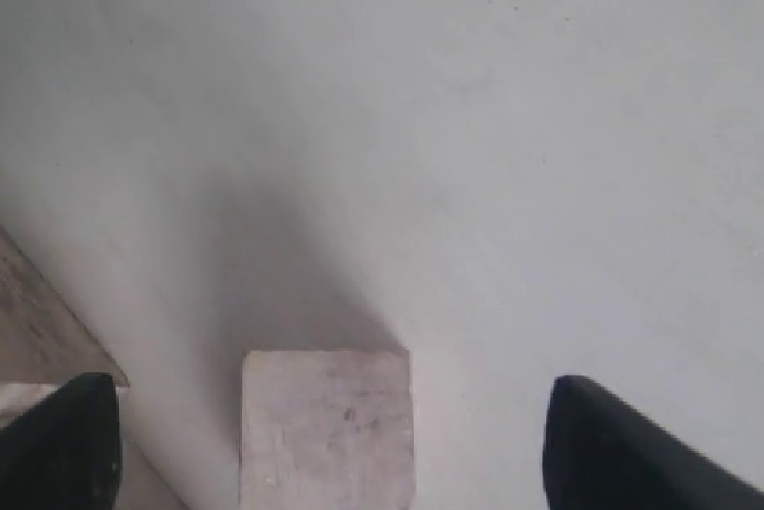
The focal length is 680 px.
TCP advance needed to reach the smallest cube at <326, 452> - 1.9 centimetres
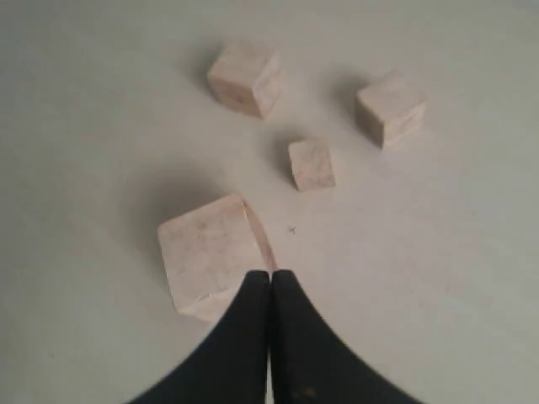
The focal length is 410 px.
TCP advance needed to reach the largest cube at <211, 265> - 18.3 centimetres
